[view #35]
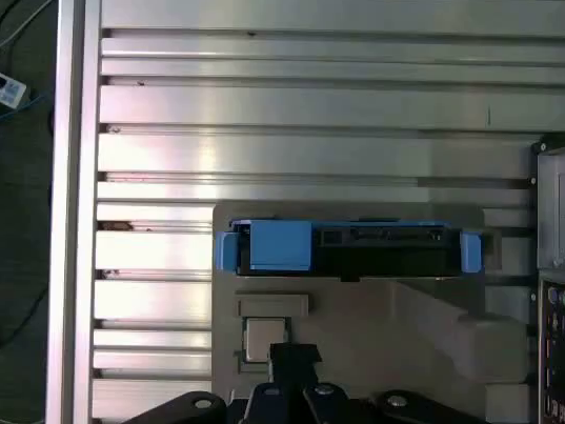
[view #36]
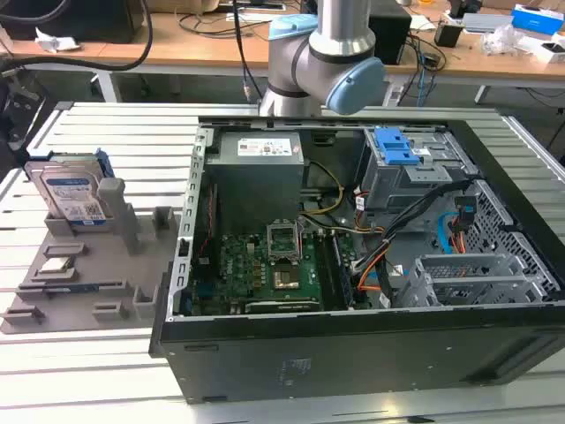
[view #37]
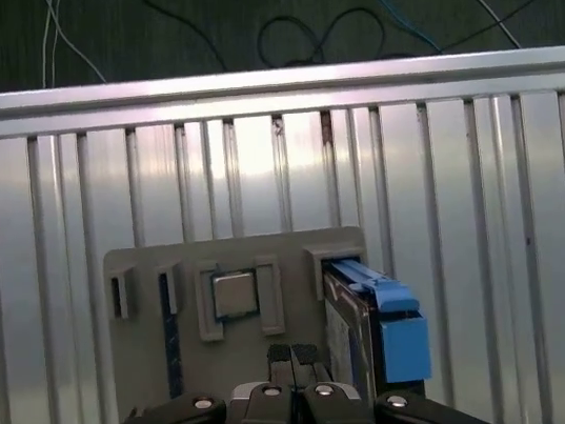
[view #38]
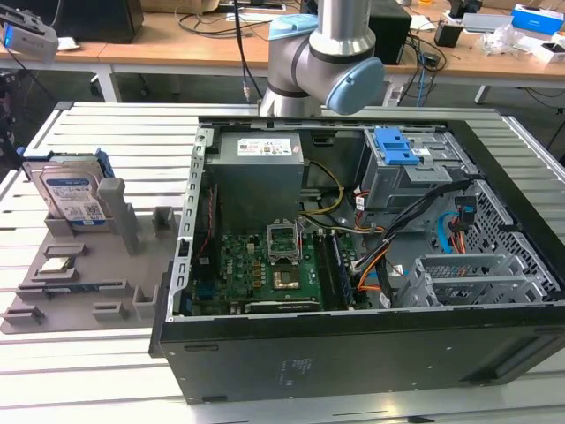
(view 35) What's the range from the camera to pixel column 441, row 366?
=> It's 337 mm away.
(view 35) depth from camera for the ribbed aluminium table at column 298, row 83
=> About 346 mm.
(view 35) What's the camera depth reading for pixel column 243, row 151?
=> Looks like 341 mm.
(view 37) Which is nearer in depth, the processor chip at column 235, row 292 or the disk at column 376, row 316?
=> The disk sits closer.
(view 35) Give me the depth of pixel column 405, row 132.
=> About 349 mm.
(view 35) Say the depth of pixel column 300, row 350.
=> Roughly 154 mm.
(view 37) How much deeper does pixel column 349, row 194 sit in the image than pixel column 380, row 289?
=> It's 157 mm farther away.
